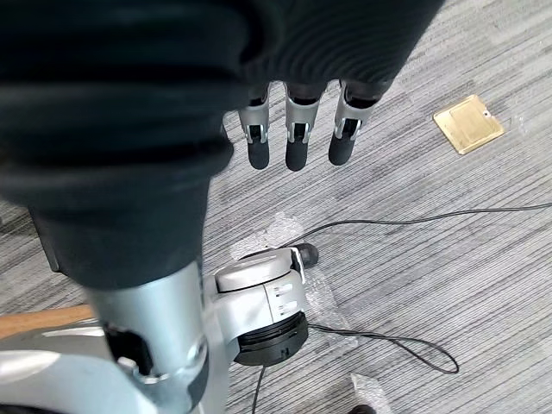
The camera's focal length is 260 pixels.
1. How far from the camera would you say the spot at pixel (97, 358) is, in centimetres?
roughly 11.8 centimetres
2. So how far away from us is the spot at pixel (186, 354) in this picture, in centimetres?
roughly 11.9 centimetres
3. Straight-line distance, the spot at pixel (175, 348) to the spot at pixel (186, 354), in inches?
roughly 0.3 inches
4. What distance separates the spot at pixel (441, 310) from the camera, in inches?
roughly 23.4 inches
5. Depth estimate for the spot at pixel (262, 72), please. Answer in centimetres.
roughly 6.6 centimetres
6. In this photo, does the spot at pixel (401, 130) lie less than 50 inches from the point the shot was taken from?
yes
